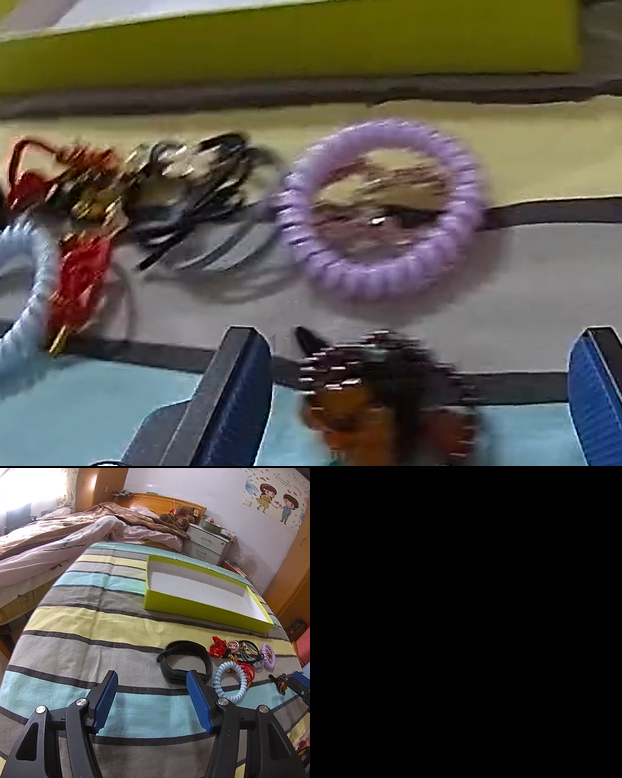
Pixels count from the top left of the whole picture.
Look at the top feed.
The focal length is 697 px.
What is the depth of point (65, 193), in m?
0.21
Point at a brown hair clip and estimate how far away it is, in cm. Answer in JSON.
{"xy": [393, 430], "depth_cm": 13.0}
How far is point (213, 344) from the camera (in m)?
0.17
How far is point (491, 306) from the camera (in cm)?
16.4
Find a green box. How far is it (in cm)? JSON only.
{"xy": [308, 40], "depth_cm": 23.0}
